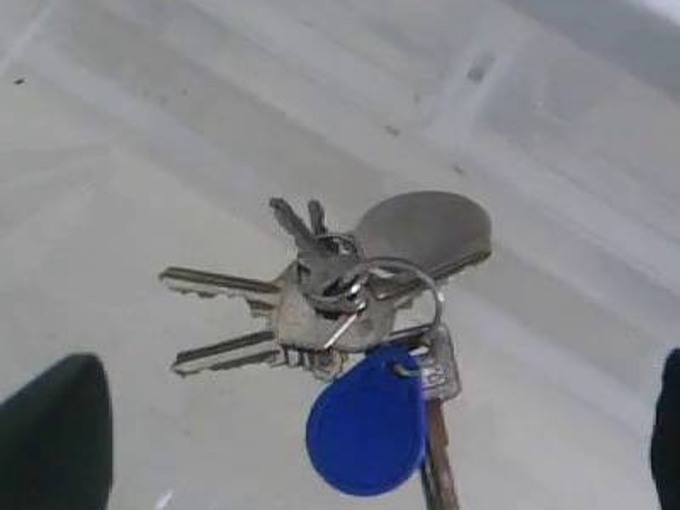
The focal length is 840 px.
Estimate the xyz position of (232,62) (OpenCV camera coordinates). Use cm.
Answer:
(-4.3, -7.7, 33.4)

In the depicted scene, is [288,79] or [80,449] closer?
[80,449]

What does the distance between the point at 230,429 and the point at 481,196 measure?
0.425 ft

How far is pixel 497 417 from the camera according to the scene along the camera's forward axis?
1.042 feet

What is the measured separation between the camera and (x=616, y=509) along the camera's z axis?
1.031 ft

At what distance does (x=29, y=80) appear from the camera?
33.0 centimetres

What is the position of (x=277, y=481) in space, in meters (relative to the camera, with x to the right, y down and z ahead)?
(-0.022, 0.080, 0.310)

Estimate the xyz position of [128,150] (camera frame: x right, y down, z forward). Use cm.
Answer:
(-8.1, -4.1, 32.7)

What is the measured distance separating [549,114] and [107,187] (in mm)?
178

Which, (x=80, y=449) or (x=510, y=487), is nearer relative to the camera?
(x=80, y=449)

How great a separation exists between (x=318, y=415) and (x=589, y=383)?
14.7 centimetres

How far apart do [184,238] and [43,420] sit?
0.227m

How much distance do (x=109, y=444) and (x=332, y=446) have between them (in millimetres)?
97

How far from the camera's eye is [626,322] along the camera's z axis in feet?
1.069

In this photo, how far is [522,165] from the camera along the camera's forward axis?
33.4 cm

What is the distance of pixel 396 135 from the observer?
33.3 centimetres

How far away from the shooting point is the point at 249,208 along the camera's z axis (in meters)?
0.326

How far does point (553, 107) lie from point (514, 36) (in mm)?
35

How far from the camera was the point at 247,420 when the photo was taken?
31.3 centimetres

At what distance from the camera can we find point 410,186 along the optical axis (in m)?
0.329
